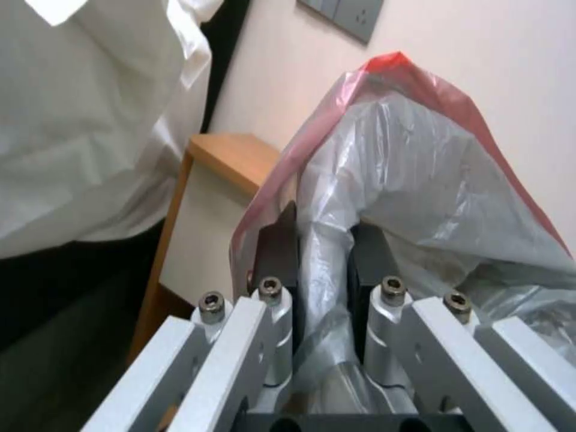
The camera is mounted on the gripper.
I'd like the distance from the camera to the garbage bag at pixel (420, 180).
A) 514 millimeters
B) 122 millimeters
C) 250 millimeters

B) 122 millimeters

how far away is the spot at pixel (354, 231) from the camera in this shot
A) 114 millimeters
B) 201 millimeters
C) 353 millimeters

A) 114 millimeters

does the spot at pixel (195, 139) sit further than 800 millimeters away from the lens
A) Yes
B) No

B) No

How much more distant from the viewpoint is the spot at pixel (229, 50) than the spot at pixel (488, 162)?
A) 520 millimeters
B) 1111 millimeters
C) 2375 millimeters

A) 520 millimeters

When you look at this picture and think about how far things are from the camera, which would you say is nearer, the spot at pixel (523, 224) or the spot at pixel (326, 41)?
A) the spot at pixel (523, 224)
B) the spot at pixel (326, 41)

A) the spot at pixel (523, 224)

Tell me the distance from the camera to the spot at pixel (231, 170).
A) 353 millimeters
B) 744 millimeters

A) 353 millimeters

